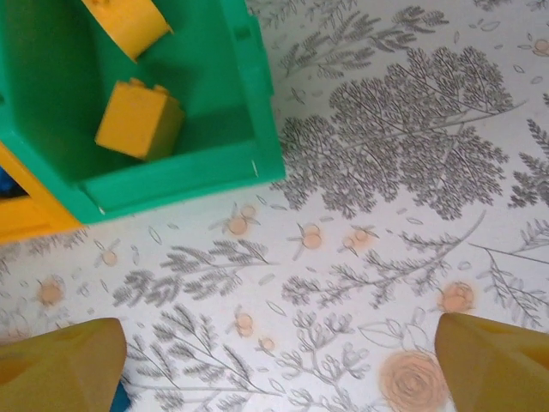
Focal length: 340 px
Q1. How do I reposition the tool tip sideways and up or down so it's aimed at the orange-yellow brick at [141, 122]?
A1. 0.076 metres left, then 0.035 metres up.

Q2. Would a 0.07 metres advance of the TCP along its approach vector fall short of the orange-yellow brick at [141, 122]? Answer yes or no.
A2. Yes.

